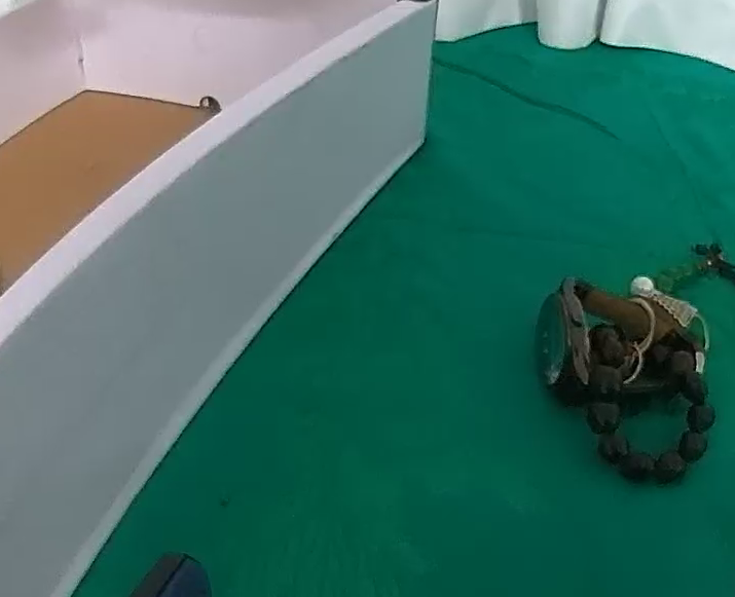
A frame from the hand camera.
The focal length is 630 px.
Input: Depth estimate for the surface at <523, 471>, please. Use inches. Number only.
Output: 8.7
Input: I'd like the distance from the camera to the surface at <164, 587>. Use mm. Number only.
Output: 93
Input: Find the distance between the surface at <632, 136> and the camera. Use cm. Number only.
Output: 41.0
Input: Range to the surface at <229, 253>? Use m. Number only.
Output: 0.240
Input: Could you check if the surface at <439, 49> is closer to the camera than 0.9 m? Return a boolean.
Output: true
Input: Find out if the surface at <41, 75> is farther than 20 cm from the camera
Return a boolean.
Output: true
